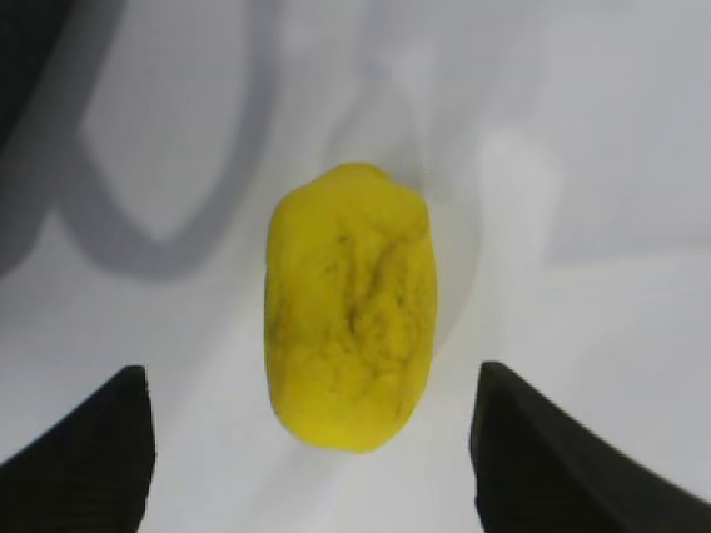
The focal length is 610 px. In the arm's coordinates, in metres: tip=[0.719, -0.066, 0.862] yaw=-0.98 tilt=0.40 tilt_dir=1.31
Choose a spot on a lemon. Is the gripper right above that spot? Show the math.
Lemon: pixel (349, 307)
Spot straight below the gripper: (327, 381)
Offset right in the picture ≈ 0.005 m
Offset up in the picture ≈ 0.017 m
Picture right, in the arm's axes = (cos(yaw), sin(yaw)) = (cos(-0.98), sin(-0.98)) = (0.557, -0.830)
Picture up, in the arm's axes = (-sin(yaw), cos(yaw)) = (0.830, 0.557)
Move = offset right × picture right + offset up × picture up = 0.005 × (0.557, -0.830) + 0.017 × (0.830, 0.557) = (0.017, 0.005) m
Goal = tip + move = (0.719, -0.066) + (0.017, 0.005) = (0.736, -0.061) m
Length of the move = √(0.017² + 0.005²) = 0.018 m
Lined up (within 0.02 m)? 0.018 < 0.02, so yes
